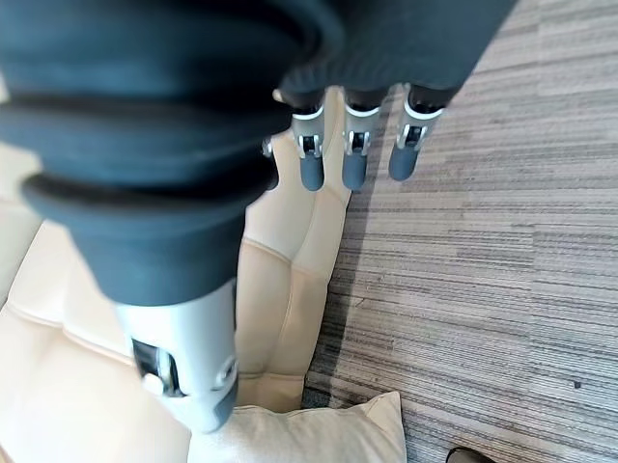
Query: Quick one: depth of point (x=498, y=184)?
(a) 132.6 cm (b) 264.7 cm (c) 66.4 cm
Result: (c) 66.4 cm
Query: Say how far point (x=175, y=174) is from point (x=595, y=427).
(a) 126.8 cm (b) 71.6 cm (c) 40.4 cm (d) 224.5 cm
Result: (b) 71.6 cm
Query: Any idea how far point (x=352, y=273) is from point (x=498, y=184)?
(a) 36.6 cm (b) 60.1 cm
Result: (a) 36.6 cm
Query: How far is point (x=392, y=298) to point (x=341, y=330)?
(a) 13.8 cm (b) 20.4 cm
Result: (a) 13.8 cm
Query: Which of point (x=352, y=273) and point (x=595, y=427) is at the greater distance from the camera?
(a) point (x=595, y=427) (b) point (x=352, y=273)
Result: (b) point (x=352, y=273)
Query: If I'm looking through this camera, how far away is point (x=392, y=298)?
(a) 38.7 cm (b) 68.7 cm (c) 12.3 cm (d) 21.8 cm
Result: (b) 68.7 cm
